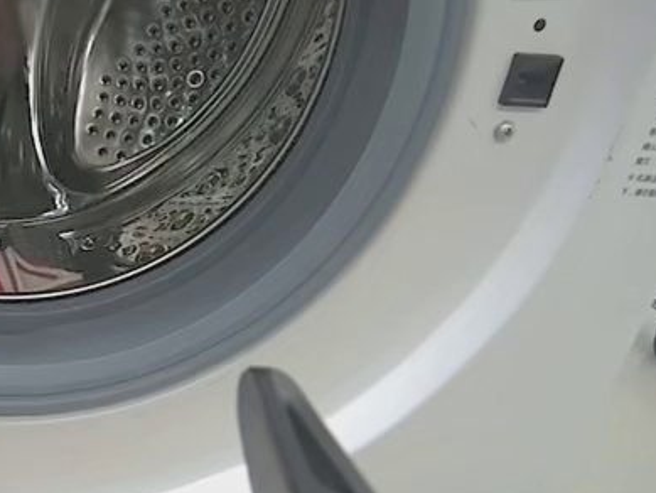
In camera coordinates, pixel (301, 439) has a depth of 0.088 metres.
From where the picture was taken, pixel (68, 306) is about 0.376 metres away.
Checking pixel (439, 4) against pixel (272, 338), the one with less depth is pixel (439, 4).
